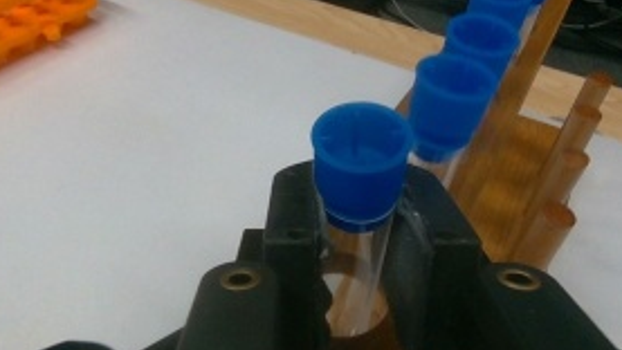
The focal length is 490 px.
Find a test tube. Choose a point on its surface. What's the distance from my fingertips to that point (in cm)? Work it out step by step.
Where the fingertips would meet: pixel (341, 207), depth: about 11.2 cm
Test tube: pixel (360, 135), depth: about 8.0 cm
Ahead = object depth - fingertip depth = 8.0 - 11.2 = -3.2 cm
Right of the fingertips: about 0.1 cm
Down from the fingertips: about -1.4 cm
Total distance = sqrt(ahead^2 + right^2 + down^2) = sqrt((-3.2)^2 + 0.1^2 + (-1.4)^2) = 3.5 cm
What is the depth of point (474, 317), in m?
0.070
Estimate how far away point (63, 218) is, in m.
0.236
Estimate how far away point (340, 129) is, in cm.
7.9
